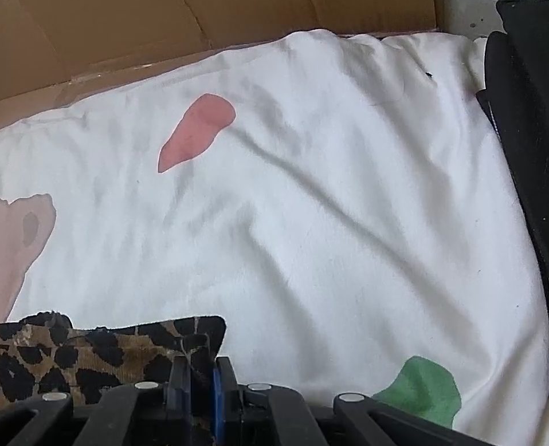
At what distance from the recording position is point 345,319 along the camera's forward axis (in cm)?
20.5

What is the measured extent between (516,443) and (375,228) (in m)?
0.133

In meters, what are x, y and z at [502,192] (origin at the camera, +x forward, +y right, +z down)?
(0.201, 0.121, -0.018)

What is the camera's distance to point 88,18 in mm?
399

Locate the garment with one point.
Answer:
(18,370)

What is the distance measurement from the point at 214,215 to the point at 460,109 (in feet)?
0.567

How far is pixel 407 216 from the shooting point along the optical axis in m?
0.227

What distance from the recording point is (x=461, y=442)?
6.7cm

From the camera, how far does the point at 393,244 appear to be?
0.722 ft

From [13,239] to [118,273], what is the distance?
13.2 cm

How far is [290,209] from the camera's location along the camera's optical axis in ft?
0.819

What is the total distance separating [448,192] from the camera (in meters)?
0.228

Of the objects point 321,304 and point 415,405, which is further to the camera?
point 321,304

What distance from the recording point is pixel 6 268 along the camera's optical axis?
0.296 meters

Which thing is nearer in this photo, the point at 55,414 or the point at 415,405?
the point at 55,414

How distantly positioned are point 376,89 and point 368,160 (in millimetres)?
60

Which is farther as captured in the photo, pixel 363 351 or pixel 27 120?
pixel 27 120

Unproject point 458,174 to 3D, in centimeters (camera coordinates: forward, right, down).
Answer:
(23.0, 10.7, -3.0)
